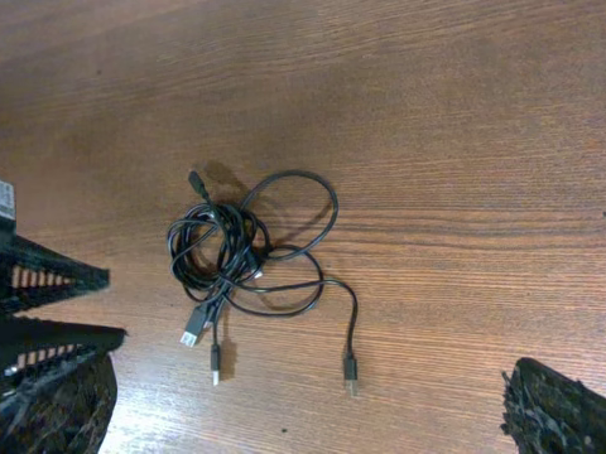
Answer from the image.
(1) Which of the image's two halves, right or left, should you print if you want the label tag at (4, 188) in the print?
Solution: Left.
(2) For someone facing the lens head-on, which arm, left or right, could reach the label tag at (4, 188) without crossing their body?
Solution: Right.
